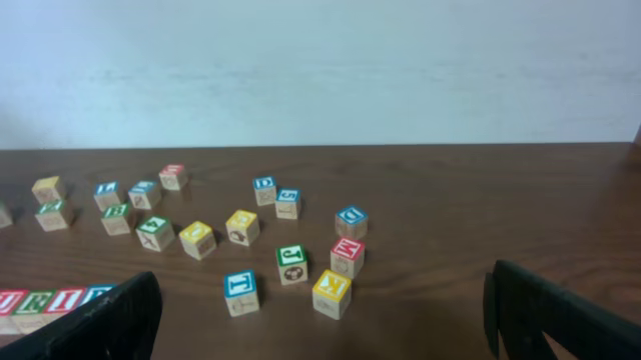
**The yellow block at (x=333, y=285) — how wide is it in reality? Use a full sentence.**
The estimated width of the yellow block at (x=333, y=285) is 1.2 inches.

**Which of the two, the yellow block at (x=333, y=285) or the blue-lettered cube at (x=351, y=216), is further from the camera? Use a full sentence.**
As for the yellow block at (x=333, y=285) and the blue-lettered cube at (x=351, y=216), the farther away is the blue-lettered cube.

